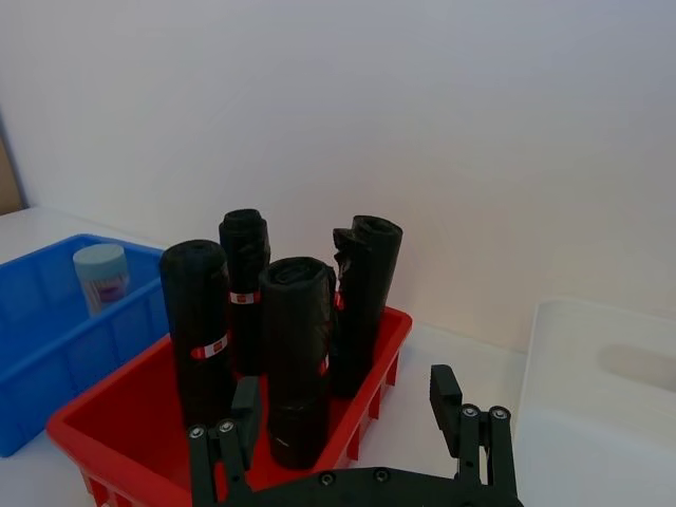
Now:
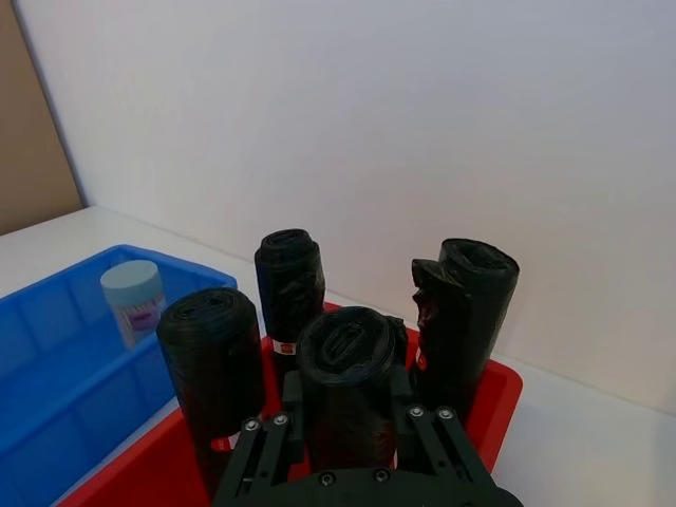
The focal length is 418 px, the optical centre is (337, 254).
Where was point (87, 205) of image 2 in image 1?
[28, 206]
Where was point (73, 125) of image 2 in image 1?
[21, 128]
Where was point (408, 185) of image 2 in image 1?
[332, 186]
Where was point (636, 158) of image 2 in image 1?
[481, 167]
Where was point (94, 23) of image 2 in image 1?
[57, 39]
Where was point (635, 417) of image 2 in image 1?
[492, 353]
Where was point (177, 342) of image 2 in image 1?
[175, 270]
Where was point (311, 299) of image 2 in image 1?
[261, 259]
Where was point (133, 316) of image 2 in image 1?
[102, 289]
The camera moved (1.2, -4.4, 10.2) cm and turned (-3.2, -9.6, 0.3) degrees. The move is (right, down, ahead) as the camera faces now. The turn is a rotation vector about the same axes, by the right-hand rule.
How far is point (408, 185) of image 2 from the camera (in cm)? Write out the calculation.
In image 1: (332, 186)
Lens distortion: small
With the camera's turn undone = (332, 186) rotated by (3.2, 9.6, -0.3) degrees = (402, 161)
Shift in y = 161 − 185 = -24 px
Pixels from centre = 161 − 254 = -93 px
Depth = (focal length × move down − pixels from centre × move ahead) ÷ shift = (418 × (-4.4) − (-93) × 10.2) ÷ (-24) = (-1839.2 − (-948.6)) ÷ (-24) = -890.6 ÷ (-24) = 37.1 cm
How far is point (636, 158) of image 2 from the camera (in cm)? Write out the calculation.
In image 1: (481, 167)
Lens distortion: small
With the camera's turn undone = (481, 167) rotated by (3.2, 9.6, -0.3) degrees = (567, 133)
Shift in x = 567 − 636 = -69 px
Pixels from centre = 567 − 337 = 230 px
Depth = (focal length × move right − pixels from centre × move ahead) ÷ shift = (418 × 1.2 − 230 × 10.2) ÷ (-69) = (501.6 − 2346) ÷ (-69) = -1844.4 ÷ (-69) = 26.7 cm
